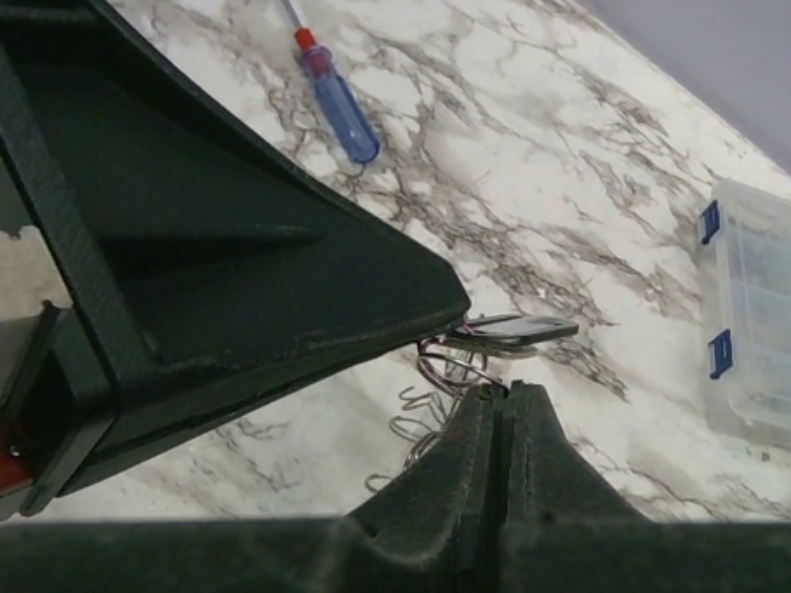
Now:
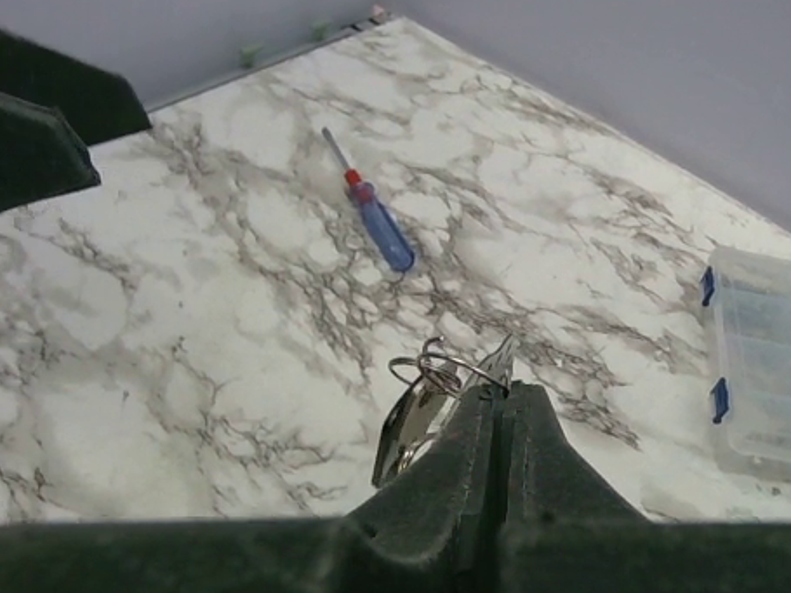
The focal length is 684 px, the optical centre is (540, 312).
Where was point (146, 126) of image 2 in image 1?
moved
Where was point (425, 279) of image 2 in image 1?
[389, 175]
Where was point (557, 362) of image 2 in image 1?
[539, 292]
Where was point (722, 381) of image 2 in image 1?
[726, 333]
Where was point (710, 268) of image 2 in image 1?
[715, 202]
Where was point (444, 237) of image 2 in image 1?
[413, 127]
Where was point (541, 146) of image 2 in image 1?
[528, 35]
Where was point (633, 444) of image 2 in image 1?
[620, 394]
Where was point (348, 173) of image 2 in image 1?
[299, 32]
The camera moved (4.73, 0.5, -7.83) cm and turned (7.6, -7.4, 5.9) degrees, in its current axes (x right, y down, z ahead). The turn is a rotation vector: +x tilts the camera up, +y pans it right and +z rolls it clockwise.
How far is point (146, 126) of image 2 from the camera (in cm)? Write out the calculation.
In image 1: it moved, so can't triangulate
Depth by eye ≈ 18.4 cm
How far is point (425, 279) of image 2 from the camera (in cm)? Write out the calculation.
In image 1: (389, 175)
Lens distortion: small
With the camera's turn undone = (389, 175) rotated by (-7.6, 7.4, -5.9) degrees = (473, 280)
Disparity in x = 473 - 425 = 48 px
Pixels from centre = 473 - 540 = -67 px
Depth = (focal length * move right - pixels from centre * move ahead) / disparity = (684 * 4.73 - (-67) * (-7.83)) / 48 = (3235.32 - 524.61) / 48 = 2710.71 / 48 = 56.5 cm
